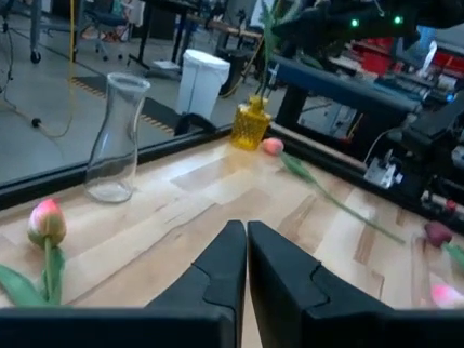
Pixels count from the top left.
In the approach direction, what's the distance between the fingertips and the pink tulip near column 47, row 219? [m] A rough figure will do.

0.18 metres in the pointing direction.

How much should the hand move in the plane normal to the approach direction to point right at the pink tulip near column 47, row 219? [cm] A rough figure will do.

The gripper should go 16 centimetres left and 9 centimetres down.

